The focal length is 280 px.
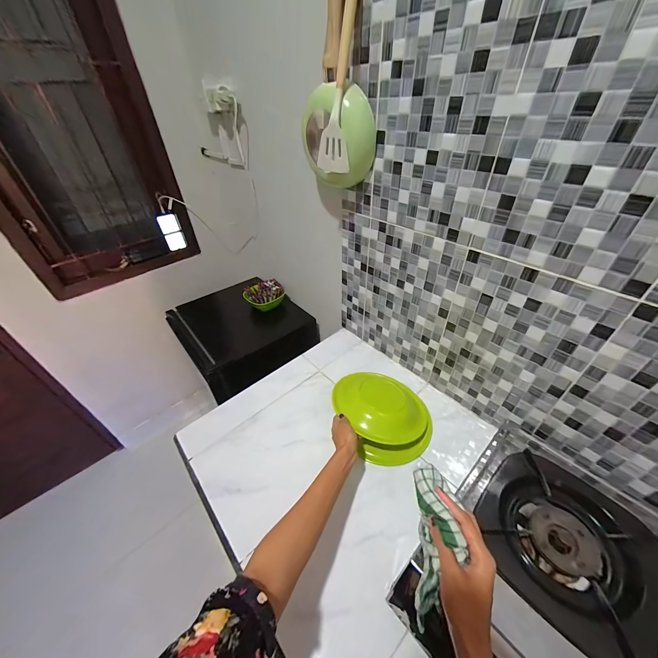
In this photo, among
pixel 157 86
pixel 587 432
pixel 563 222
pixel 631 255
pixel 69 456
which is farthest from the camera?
pixel 69 456

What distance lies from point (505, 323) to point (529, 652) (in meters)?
0.466

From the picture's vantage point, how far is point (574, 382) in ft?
1.637

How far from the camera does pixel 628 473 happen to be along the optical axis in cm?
49.9

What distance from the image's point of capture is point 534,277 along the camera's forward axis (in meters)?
0.475

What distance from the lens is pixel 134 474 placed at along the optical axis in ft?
5.649

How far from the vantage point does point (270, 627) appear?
0.941 feet

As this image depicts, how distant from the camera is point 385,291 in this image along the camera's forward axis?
2.485ft

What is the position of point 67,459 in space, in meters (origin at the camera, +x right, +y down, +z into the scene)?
(-1.292, 0.644, 1.383)

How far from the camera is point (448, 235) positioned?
1.820 feet

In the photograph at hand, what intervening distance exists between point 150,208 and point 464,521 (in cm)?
171.7

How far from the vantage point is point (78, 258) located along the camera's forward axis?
1107mm

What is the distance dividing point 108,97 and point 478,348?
1483mm

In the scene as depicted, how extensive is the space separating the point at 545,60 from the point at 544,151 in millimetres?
102

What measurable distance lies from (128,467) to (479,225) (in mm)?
2158

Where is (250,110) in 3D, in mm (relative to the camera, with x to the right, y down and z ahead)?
(-259, -718, 919)

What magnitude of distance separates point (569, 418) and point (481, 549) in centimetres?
36.6

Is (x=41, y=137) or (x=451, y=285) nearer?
(x=451, y=285)

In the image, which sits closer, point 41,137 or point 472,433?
point 472,433

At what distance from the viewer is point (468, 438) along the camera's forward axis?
0.686 meters

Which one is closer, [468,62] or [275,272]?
[468,62]

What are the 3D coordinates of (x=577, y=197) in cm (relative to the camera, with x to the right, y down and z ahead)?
(34.5, -18.2, 38.9)

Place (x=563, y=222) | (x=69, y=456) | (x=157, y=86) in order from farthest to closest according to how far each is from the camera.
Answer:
(x=69, y=456), (x=157, y=86), (x=563, y=222)
